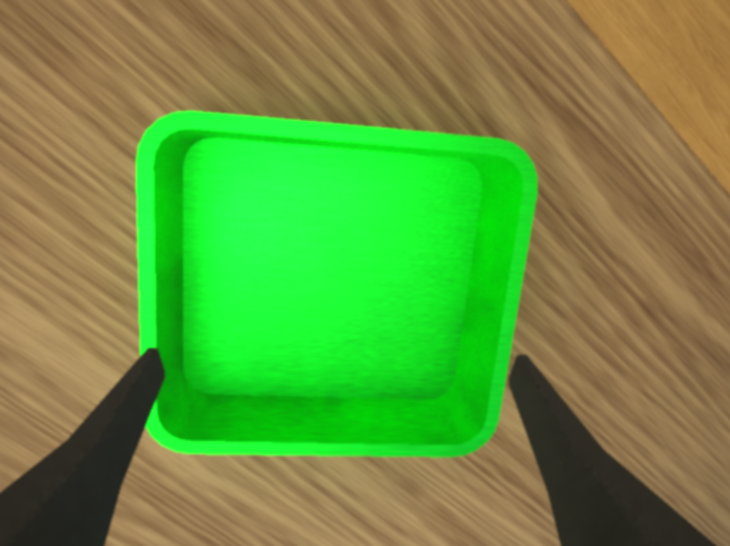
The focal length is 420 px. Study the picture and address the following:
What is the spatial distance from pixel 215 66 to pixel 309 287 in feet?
0.471

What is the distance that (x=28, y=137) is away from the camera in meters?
0.230

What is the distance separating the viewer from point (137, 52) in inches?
9.01

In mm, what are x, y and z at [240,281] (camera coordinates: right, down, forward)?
(-81, 6, 264)

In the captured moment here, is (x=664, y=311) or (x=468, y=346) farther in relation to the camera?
(x=664, y=311)

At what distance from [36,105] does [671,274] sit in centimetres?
42.4

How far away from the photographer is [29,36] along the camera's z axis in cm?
21.9

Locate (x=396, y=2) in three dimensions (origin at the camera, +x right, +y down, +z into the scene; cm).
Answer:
(1.7, -15.9, 24.4)

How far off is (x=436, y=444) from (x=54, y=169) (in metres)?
0.279

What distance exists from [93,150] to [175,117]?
8.5cm

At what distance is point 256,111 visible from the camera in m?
0.245

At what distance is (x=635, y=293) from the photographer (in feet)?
1.018

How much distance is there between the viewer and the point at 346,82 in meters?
0.250

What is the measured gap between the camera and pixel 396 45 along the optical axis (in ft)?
0.817

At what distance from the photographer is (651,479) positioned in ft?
1.151

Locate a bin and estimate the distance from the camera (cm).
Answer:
(328, 284), 27.3 cm
